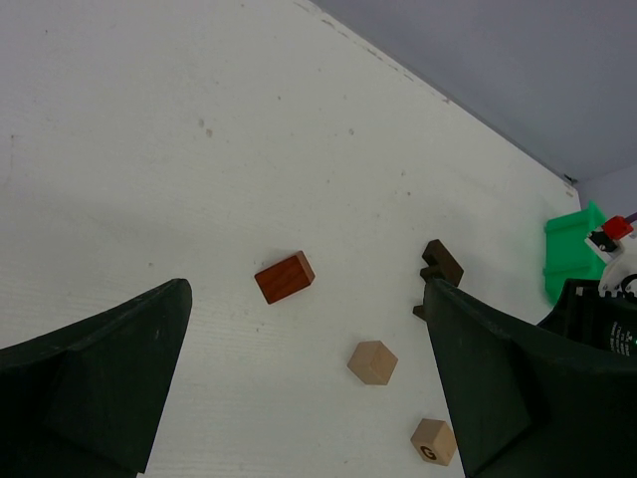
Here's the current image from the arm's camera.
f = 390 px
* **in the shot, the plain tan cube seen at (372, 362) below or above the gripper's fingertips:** Below.
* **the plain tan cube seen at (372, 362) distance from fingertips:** 23.7 centimetres.
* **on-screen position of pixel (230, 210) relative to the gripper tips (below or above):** Above.
